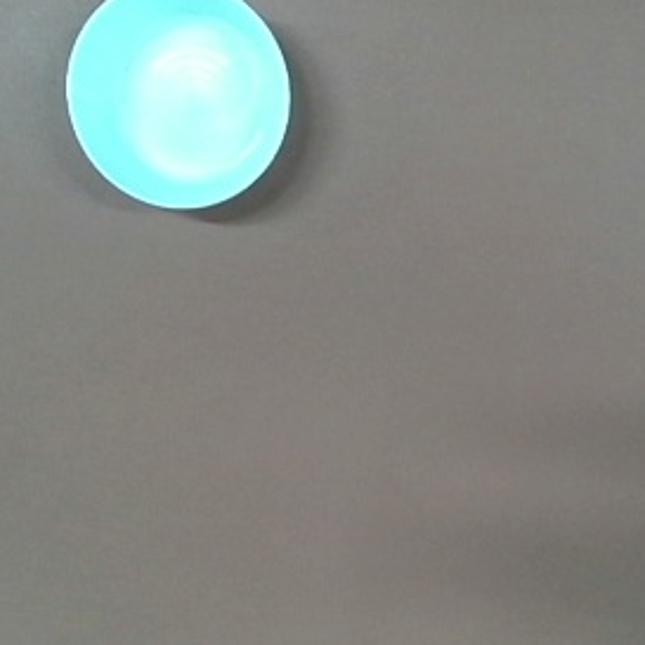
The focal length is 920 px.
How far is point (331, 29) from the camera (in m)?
0.518
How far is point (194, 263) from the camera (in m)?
0.546
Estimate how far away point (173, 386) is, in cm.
56.1
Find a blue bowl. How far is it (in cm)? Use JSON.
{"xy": [176, 90], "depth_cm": 52.6}
